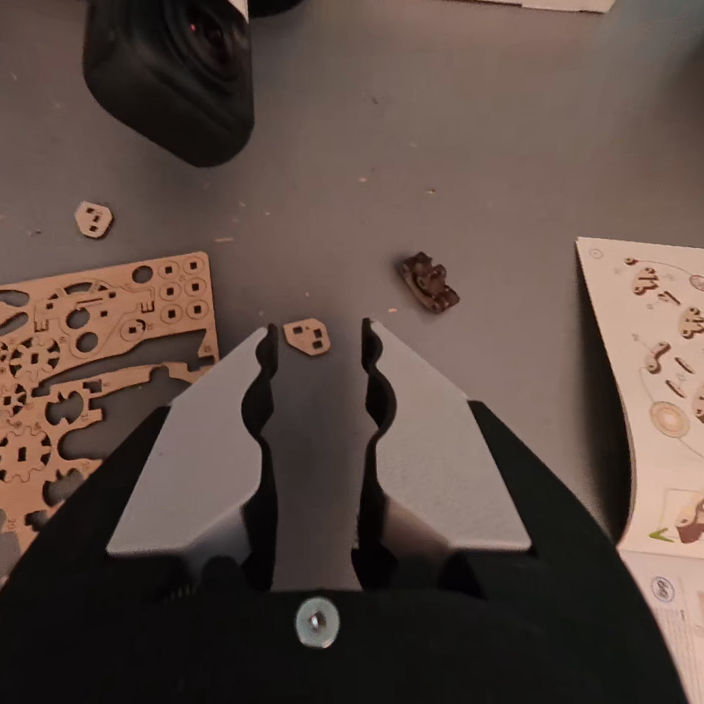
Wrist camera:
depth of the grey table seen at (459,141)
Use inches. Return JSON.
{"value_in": 8.9}
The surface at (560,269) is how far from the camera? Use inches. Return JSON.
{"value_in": 8.0}
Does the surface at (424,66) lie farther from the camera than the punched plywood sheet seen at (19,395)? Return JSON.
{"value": true}
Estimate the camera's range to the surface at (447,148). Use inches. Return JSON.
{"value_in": 8.8}
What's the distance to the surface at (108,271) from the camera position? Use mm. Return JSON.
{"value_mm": 177}
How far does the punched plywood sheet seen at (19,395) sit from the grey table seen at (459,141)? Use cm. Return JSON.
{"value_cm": 26.0}
